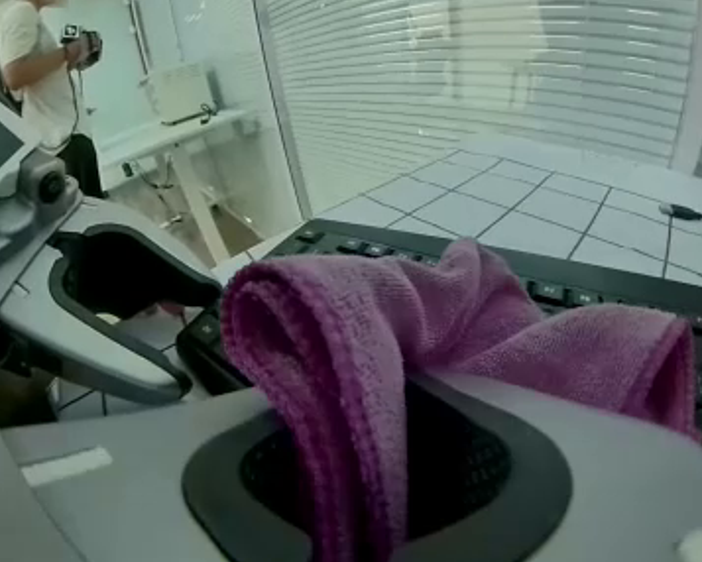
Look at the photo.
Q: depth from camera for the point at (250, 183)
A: 56.7 inches
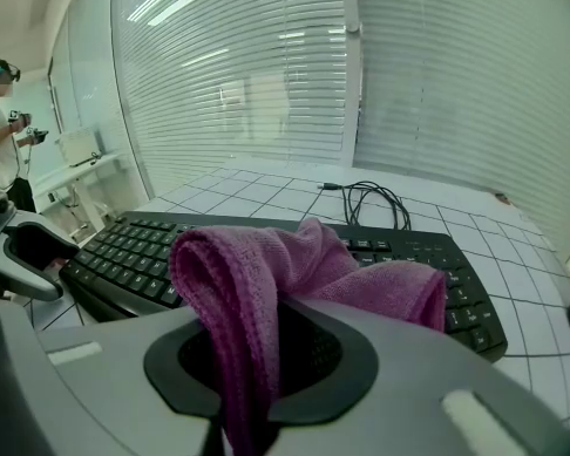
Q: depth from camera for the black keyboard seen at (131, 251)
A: 5.9 inches
